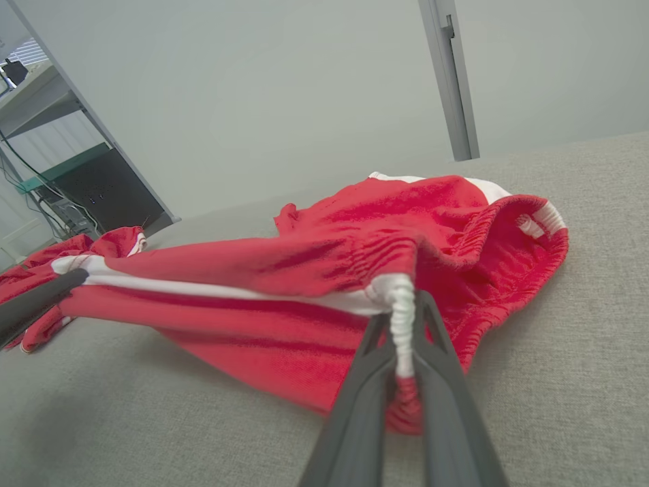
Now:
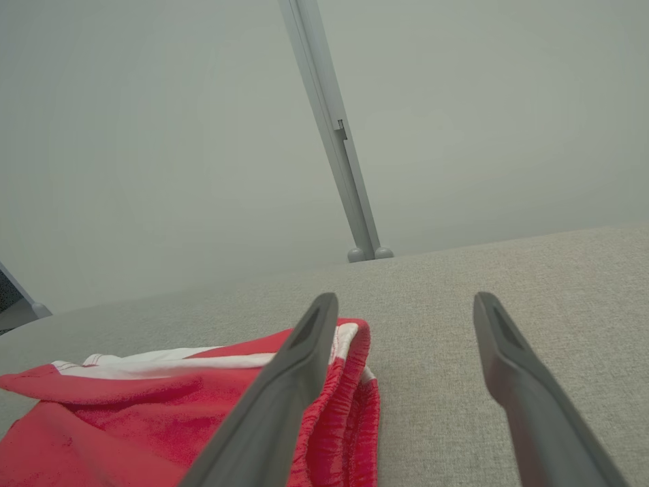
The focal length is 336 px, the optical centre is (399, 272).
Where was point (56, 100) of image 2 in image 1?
[183, 20]
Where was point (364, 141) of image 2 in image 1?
[473, 37]
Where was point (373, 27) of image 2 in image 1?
out of view
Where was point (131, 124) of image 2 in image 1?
[248, 39]
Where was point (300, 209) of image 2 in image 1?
[401, 120]
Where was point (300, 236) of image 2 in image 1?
[400, 148]
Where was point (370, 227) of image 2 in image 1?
[471, 136]
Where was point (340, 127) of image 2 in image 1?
[447, 24]
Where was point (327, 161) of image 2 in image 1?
[431, 64]
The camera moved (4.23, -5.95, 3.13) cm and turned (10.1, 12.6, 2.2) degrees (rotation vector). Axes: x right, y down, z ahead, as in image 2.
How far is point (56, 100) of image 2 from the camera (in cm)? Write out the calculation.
Match in image 1: (183, 20)
Lens distortion: too large to triangulate
Depth by eye ≈ 63.5 cm
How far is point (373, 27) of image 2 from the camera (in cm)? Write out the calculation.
Match in image 1: out of view, so can't triangulate
Depth by eye ≈ 52.6 cm
